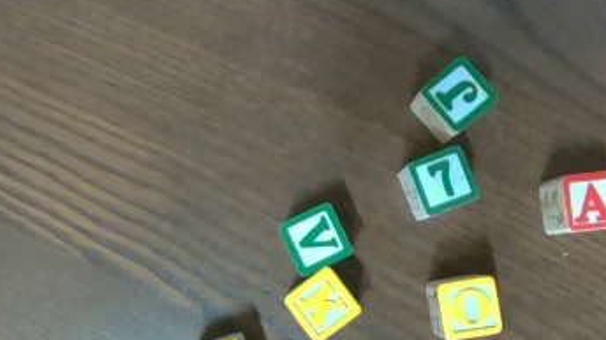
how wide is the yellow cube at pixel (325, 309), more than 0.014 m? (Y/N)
Y
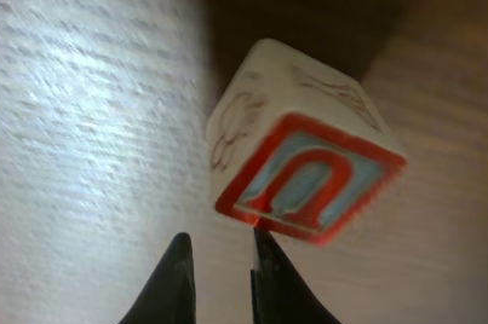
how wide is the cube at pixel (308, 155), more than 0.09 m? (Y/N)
N
